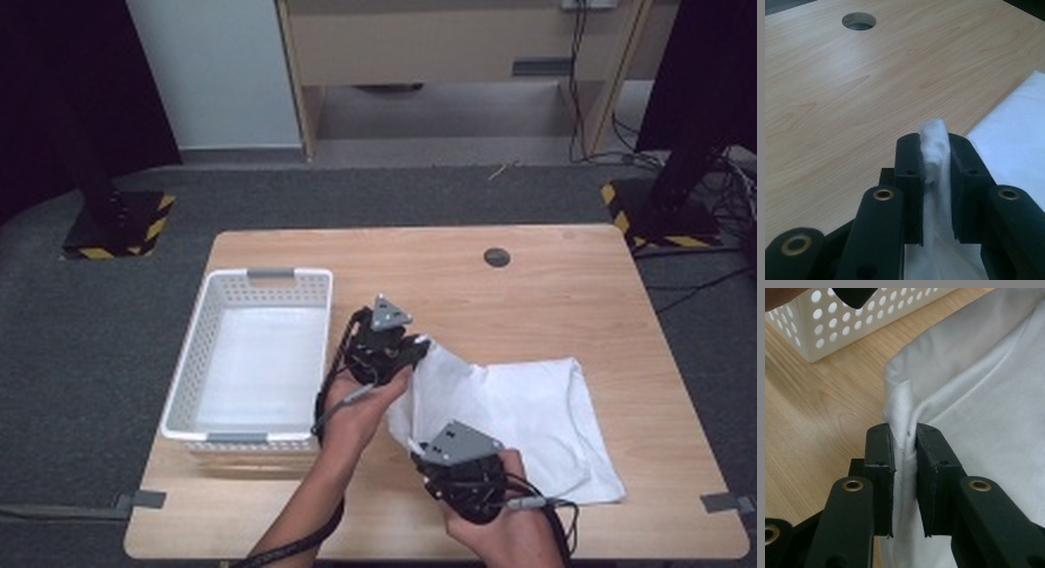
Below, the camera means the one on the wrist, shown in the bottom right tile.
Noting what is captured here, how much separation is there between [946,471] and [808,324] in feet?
0.594

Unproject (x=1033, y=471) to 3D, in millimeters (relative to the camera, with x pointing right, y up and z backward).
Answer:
(101, -34, -212)

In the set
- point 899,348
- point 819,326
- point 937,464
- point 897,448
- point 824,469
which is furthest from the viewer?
point 899,348

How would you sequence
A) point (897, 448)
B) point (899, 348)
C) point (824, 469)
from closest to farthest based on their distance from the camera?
1. point (897, 448)
2. point (824, 469)
3. point (899, 348)

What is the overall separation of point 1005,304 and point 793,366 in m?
0.185

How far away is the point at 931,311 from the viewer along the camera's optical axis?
316mm

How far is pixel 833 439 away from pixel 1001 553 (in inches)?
6.90

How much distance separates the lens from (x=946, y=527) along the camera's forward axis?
0.080 metres

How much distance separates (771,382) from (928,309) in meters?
0.207

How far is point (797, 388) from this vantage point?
0.225 meters

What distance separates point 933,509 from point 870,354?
0.703 feet

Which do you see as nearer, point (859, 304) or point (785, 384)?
point (859, 304)

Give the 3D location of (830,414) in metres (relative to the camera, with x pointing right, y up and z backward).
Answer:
(-0.065, 0.012, -0.217)

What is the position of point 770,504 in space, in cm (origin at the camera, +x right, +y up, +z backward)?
(-9.5, -5.4, -17.2)

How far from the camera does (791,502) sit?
0.573 feet

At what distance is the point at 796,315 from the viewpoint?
0.191 m

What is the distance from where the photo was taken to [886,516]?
0.078 metres

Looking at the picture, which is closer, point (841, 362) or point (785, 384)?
point (785, 384)

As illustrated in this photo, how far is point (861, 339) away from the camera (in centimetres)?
27.1

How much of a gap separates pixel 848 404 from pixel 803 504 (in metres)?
0.093

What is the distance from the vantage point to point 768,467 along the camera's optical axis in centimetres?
18.4

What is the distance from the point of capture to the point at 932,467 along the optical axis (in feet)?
0.254
